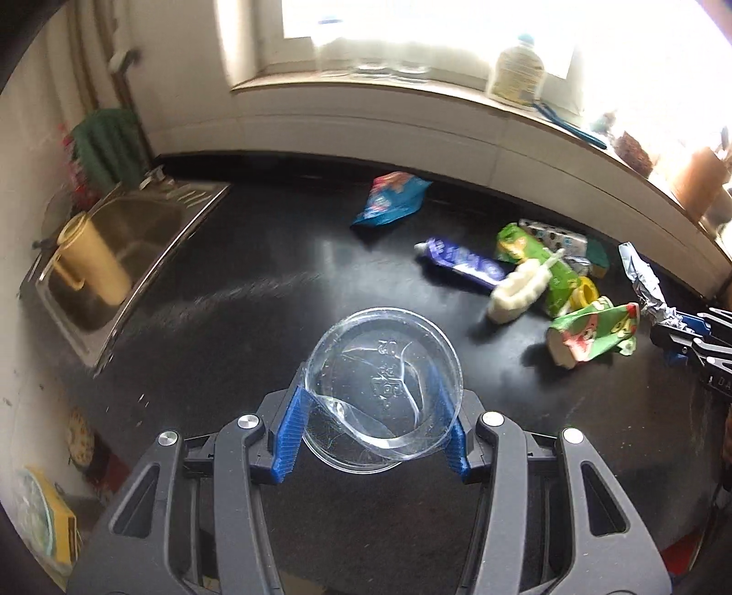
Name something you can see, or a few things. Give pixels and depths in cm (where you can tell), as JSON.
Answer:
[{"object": "yellow jug", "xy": [93, 268]}, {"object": "blue snack bag", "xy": [389, 198], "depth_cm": 35.5}, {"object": "black worktop", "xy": [256, 347], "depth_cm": 24.5}, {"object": "yellow ring", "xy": [583, 293]}, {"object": "clear plastic cup", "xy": [382, 389]}, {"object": "purple tube", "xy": [462, 265], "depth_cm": 29.2}]

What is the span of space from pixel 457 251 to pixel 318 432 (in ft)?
0.83

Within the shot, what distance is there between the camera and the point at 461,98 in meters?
0.28

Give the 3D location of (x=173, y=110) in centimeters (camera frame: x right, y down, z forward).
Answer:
(-41.0, -39.5, 38.9)

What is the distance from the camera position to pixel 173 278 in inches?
11.80

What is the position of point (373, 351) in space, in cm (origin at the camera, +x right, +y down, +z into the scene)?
(0.2, 2.2, 11.1)

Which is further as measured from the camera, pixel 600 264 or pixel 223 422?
pixel 600 264

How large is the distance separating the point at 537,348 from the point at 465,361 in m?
0.08

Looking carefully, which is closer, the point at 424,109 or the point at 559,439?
the point at 559,439

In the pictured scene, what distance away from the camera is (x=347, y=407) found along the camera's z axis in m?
0.10

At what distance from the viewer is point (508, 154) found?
0.33 m

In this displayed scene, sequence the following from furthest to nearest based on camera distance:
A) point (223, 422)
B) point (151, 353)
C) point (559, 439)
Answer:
1. point (151, 353)
2. point (223, 422)
3. point (559, 439)

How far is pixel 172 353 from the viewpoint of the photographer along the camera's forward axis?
23.9 centimetres

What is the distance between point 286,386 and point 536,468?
0.20 metres

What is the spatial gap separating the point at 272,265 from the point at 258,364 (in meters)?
0.12

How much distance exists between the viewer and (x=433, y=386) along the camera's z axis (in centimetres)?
9.9

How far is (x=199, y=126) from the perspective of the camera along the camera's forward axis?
41.9cm

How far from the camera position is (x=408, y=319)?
111 millimetres
